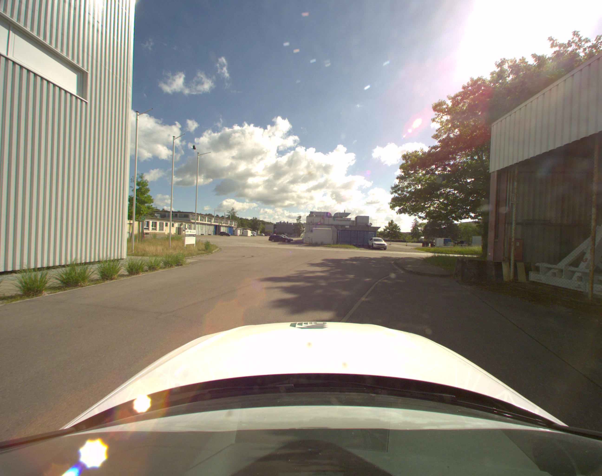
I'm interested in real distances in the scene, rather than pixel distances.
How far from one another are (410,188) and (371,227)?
16.4m

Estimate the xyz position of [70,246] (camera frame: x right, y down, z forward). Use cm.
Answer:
(-773, 32, 742)

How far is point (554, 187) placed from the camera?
8025mm

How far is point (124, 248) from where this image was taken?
9379mm

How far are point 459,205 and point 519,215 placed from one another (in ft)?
34.2

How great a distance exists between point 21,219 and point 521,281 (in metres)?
15.0

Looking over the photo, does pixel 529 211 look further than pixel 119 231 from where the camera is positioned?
No

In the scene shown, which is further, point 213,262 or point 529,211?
point 213,262

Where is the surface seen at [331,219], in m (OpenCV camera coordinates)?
(5.07, -3.17, 43.25)

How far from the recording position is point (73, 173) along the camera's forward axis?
7392mm

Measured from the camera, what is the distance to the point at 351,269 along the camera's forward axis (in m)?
10.2

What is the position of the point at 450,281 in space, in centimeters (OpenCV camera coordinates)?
(499, 153, 774)

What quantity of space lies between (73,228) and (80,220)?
337 mm

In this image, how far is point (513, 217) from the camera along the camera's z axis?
812 cm

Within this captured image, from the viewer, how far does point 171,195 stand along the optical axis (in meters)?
16.4

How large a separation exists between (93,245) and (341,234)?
31807 millimetres

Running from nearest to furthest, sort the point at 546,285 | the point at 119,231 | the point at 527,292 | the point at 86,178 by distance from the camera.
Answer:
1. the point at 527,292
2. the point at 546,285
3. the point at 86,178
4. the point at 119,231

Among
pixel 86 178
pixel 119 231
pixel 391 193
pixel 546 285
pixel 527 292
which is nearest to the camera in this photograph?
pixel 527 292

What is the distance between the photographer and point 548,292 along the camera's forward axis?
594 cm

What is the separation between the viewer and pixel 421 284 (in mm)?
7331

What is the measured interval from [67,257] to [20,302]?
13.0 feet

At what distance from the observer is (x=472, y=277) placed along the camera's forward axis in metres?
7.76

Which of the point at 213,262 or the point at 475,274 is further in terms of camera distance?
the point at 213,262
